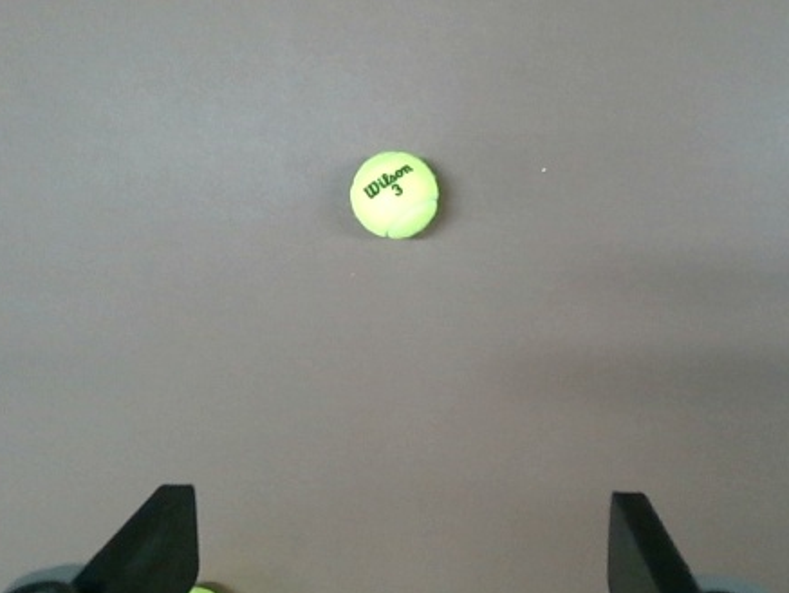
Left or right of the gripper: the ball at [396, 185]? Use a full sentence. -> Relative to the gripper, the ball at [396, 185] is on the left.
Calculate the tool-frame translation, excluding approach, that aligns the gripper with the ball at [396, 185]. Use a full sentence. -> The sideways and vertical offset from the gripper's axis to the ball at [396, 185] is 2.9 cm to the left and 9.1 cm up.
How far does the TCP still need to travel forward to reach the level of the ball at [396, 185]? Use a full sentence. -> Along the tool axis, the ball at [396, 185] sits beyond the tool tip by 37.3 cm.
